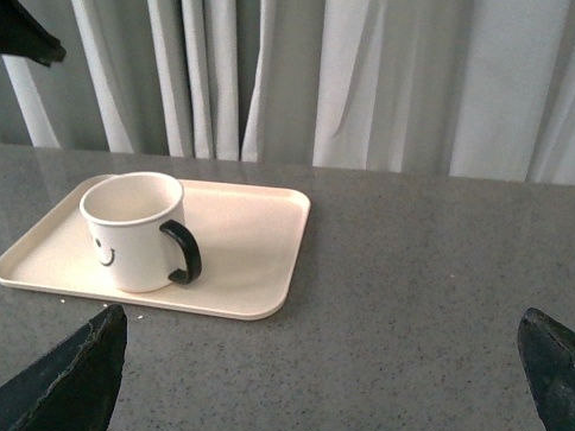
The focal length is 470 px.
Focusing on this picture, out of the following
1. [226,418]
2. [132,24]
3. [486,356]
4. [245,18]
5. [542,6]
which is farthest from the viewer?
[132,24]

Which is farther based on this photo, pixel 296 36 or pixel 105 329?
pixel 296 36

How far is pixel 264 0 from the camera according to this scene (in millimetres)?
561

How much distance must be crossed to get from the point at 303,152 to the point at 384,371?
1.298ft

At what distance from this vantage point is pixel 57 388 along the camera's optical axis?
73 millimetres

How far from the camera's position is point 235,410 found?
1.161 feet

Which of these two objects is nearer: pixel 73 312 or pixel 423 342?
pixel 423 342

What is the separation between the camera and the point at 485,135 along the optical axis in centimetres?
61.4

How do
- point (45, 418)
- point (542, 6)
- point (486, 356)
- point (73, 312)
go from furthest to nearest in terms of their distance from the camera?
point (542, 6), point (73, 312), point (486, 356), point (45, 418)

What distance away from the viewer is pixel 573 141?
59.2 cm

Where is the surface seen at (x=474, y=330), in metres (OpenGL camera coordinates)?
(0.166, -0.103, -0.420)

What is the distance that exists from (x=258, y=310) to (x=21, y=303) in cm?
23.0

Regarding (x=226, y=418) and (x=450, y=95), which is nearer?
(x=226, y=418)

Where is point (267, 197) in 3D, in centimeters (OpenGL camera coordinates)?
(-2.6, 2.3, -61.7)

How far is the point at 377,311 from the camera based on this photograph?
443mm

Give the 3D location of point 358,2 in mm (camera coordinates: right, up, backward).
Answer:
(80, 240, -531)

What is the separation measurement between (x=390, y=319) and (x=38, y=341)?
1.030 ft

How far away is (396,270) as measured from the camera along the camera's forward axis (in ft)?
1.62

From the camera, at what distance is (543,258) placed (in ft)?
1.67

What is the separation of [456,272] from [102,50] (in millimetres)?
538

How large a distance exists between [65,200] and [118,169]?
0.12m

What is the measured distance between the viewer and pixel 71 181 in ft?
2.19

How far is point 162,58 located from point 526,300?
20.60 inches
